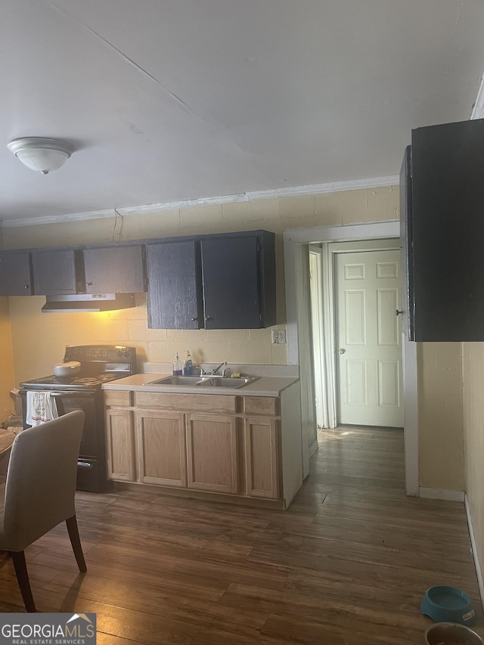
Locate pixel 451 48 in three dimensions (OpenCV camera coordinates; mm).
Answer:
(736, -960, 1725)

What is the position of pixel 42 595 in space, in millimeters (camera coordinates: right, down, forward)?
(-1048, 1436, 2586)

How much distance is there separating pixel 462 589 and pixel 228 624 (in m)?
1.22

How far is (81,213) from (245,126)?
266 cm

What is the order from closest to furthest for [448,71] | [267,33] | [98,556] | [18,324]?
[267,33], [448,71], [98,556], [18,324]

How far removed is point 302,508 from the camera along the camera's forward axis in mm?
3531

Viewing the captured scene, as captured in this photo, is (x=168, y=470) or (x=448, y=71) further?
(x=168, y=470)

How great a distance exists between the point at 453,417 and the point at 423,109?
2.19 meters

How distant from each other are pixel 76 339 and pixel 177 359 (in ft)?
3.89

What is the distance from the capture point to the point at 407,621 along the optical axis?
7.55ft

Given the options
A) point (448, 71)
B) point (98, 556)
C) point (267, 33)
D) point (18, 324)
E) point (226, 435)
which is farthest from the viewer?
point (18, 324)

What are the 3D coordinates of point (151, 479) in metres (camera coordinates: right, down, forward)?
(-0.70, 1.22, 3.83)

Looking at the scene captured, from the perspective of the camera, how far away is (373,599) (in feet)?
8.13

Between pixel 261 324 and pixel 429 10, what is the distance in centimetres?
245

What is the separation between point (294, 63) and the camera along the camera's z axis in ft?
5.90

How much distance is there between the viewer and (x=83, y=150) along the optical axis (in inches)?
108

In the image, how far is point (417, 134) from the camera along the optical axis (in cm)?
155

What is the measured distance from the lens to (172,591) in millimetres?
2602

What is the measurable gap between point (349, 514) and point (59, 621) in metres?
1.92

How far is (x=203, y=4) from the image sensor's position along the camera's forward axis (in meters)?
1.41

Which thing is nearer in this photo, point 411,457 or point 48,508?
point 48,508

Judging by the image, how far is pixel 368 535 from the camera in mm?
3104

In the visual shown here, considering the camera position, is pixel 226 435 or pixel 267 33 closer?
pixel 267 33
